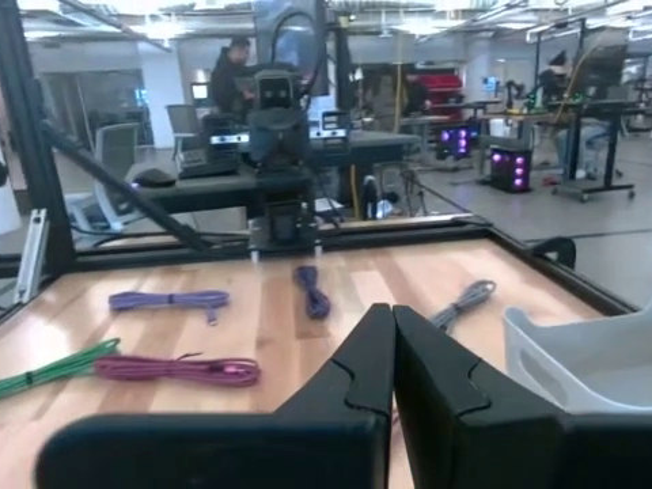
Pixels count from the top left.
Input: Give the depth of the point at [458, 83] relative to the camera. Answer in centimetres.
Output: 450
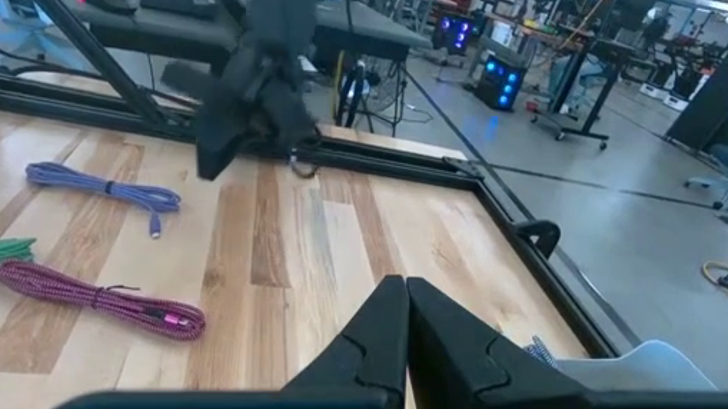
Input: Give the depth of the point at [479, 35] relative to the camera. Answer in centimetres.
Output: 483
